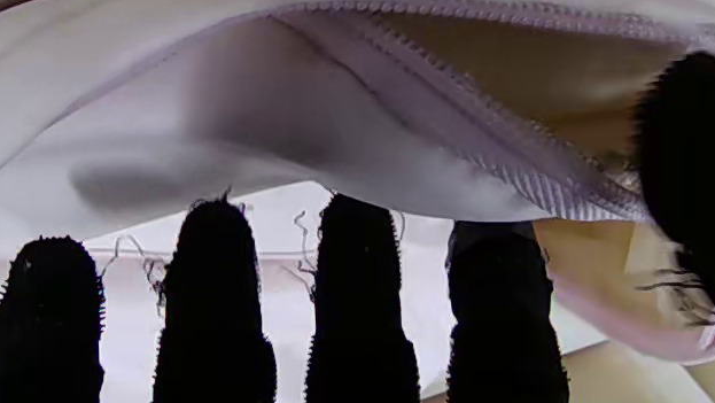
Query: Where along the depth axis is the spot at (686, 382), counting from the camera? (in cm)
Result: The camera is 56.8 cm from the spot at (686, 382).
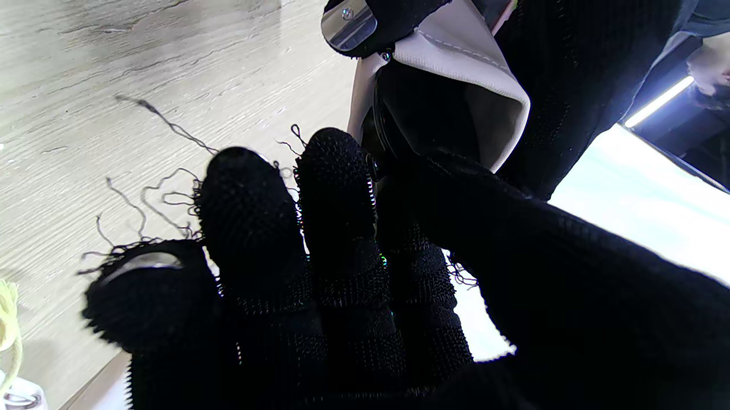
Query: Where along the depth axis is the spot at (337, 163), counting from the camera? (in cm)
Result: The camera is 8.5 cm from the spot at (337, 163).
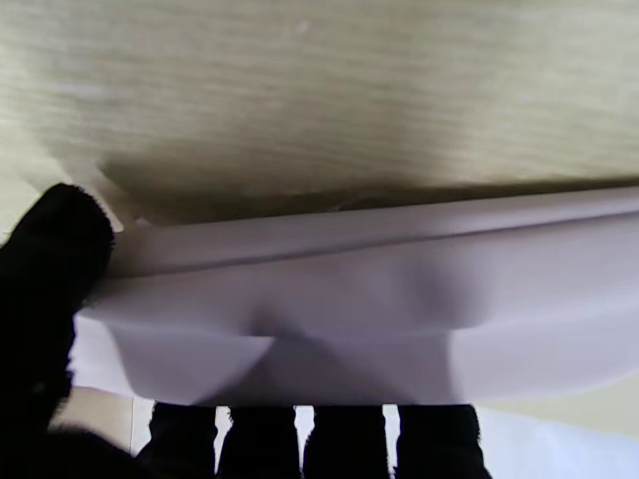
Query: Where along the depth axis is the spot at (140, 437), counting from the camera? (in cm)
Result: The camera is 43.4 cm from the spot at (140, 437).
